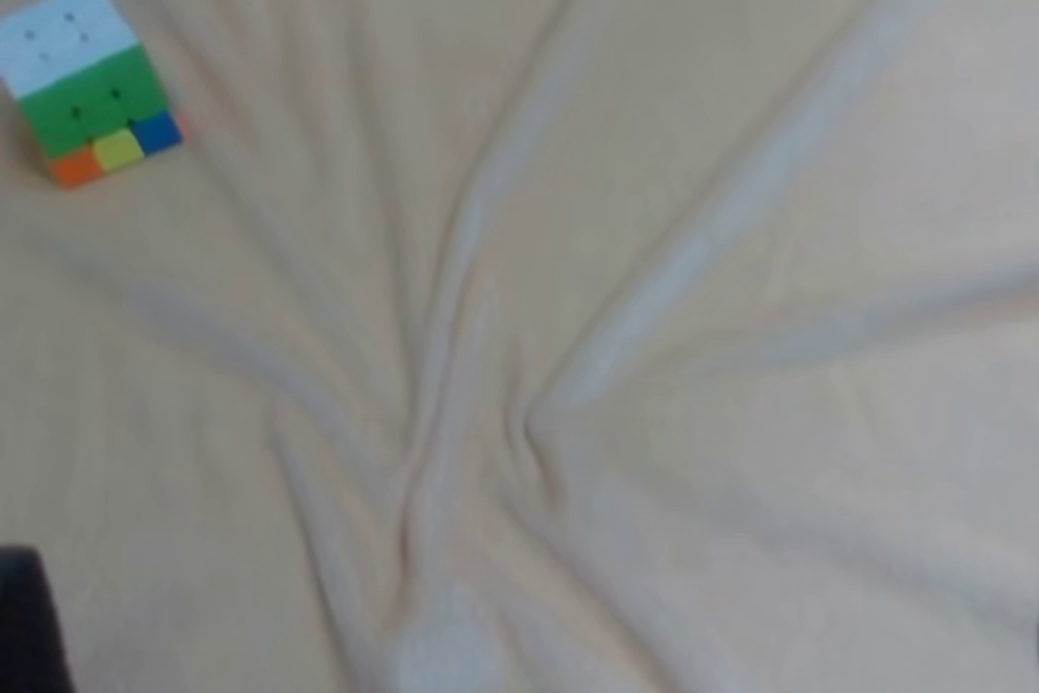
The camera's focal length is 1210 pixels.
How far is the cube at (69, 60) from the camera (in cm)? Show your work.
Physical size ≈ 7.6 cm
Opposite edges: (40, 1), (123, 167)
Apparent size = √((123 − 40)² + (167 − 1)²) = 186 px
Distance = focal length × physical size / apparent size = 1210 × 7.6 / 186 = 49.4 cm
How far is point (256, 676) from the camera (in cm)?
39.4
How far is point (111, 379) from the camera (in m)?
0.467
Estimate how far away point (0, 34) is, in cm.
51.2
